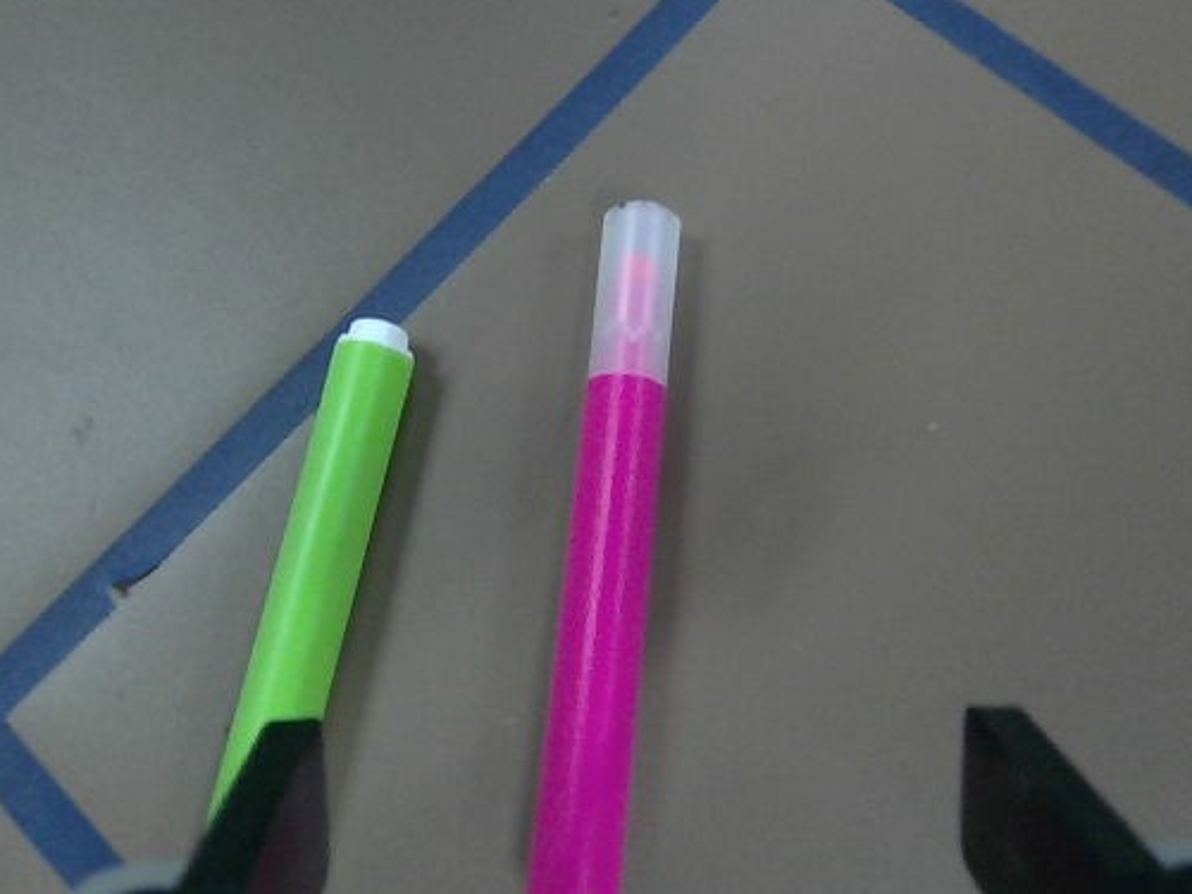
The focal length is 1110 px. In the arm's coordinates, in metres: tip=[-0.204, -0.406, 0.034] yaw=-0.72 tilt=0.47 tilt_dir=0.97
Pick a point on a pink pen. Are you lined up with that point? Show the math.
Pink pen: at (609, 659)
Where the gripper would land: (638, 747)
Error right in the picture ≈ -0.005 m
Error up in the picture ≈ 0.014 m
Picture right, in the arm's axes = (cos(yaw), sin(yaw)) = (cos(-0.72), sin(-0.72)) = (0.752, -0.659)
Picture up, in the arm's axes = (-sin(yaw), cos(yaw)) = (0.659, 0.752)
Move = error right · picture right + error up · picture up = -0.005 · (0.752, -0.659) + 0.014 · (0.659, 0.752) = (0.005, 0.014) m
Target = tip + move = (-0.204, -0.406) + (0.005, 0.014) = (-0.199, -0.392) m
Distance to move = √(0.005² + 0.014²) = 0.015 m
Lined up (within 0.02 m)? 0.015 < 0.02, so yes
